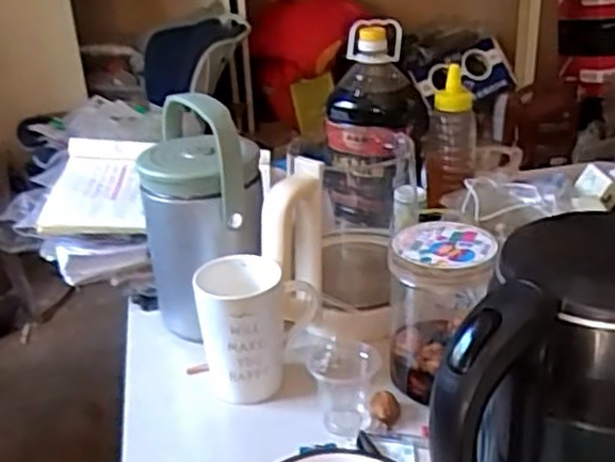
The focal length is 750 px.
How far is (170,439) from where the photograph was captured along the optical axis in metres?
0.687

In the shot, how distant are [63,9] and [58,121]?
289 mm

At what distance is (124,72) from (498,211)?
136.6 centimetres

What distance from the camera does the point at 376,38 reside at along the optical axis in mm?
993

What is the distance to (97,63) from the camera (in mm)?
2063

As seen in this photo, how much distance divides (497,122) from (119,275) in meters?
1.630

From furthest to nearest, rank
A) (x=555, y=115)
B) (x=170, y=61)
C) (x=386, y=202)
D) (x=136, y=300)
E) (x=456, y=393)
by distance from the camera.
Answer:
(x=555, y=115) → (x=170, y=61) → (x=386, y=202) → (x=136, y=300) → (x=456, y=393)

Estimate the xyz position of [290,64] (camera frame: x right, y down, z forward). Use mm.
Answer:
(-47, -458, 2076)

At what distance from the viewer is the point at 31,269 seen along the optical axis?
1.760 metres

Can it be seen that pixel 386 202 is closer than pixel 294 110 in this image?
Yes

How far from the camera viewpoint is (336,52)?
203.3cm

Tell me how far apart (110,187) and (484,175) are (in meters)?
0.505

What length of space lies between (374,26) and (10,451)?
95.0cm

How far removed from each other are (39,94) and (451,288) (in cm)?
150.6

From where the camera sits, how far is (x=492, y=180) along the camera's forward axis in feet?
3.301

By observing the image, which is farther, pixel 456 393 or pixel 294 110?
pixel 294 110

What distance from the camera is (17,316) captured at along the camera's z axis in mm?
1642

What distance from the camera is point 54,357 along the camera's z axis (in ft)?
5.085

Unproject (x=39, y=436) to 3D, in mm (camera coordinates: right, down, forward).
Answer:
(-481, 370, 1353)

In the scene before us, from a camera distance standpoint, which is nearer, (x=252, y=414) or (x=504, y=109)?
(x=252, y=414)

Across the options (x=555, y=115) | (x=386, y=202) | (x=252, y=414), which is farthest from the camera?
(x=555, y=115)

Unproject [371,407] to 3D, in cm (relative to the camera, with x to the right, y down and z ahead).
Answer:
(5.9, 16.3, 69.2)

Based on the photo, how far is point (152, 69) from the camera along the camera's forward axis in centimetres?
202.9
